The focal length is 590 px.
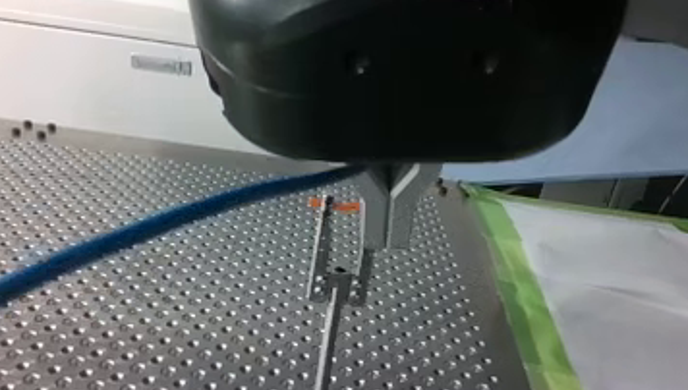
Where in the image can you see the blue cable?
[120,240]

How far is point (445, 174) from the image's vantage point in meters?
0.81

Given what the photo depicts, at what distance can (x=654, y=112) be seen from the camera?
90.1cm

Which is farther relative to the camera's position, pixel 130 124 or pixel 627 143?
pixel 130 124

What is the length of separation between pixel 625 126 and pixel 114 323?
757mm

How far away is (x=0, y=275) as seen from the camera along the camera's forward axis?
18.13 inches

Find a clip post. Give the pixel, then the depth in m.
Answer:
[333,290], 0.315 m

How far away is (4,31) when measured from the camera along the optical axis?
44.97 inches

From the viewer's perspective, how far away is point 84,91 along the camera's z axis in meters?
1.19

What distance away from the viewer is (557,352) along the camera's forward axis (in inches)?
18.76

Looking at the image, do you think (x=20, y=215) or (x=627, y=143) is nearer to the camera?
(x=20, y=215)

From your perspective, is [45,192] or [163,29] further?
[163,29]

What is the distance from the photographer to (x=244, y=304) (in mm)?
472

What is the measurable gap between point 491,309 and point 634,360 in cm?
12.3

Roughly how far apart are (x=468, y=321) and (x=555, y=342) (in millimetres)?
73

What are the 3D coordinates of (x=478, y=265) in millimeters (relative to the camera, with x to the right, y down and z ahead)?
(134, 71, 587)

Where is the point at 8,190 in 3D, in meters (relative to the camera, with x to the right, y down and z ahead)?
(-0.333, -0.005, 0.586)

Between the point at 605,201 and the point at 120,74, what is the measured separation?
3.493 feet

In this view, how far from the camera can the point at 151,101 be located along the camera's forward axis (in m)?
1.20
